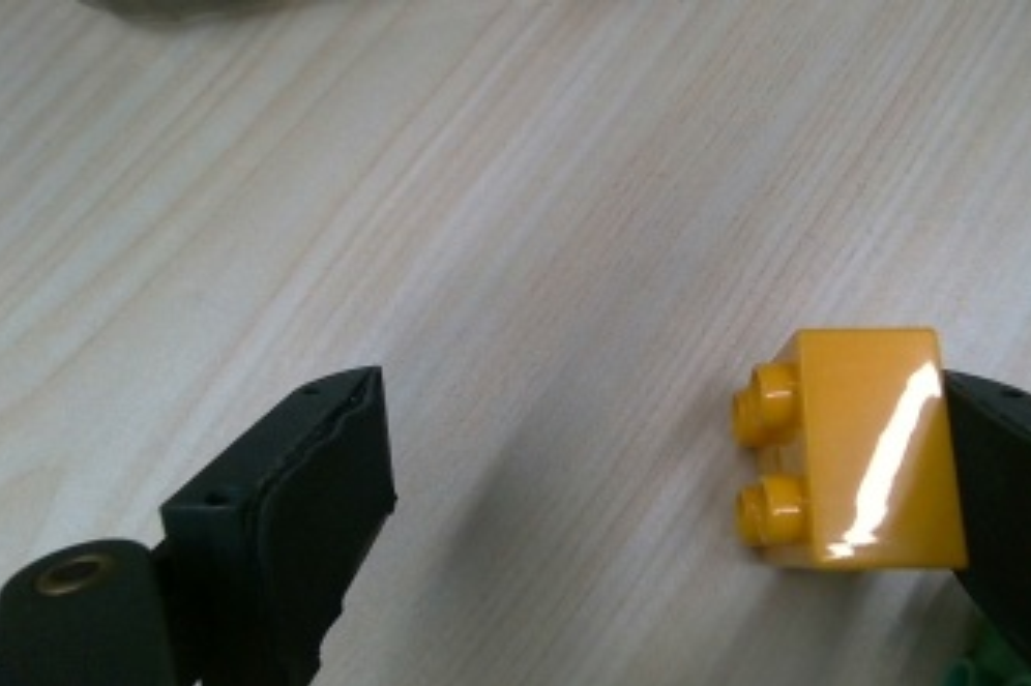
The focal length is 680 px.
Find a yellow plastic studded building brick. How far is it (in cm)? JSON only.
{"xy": [840, 411], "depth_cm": 8.5}
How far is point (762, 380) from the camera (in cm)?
8.9
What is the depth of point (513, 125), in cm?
13.9
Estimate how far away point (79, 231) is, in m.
0.136
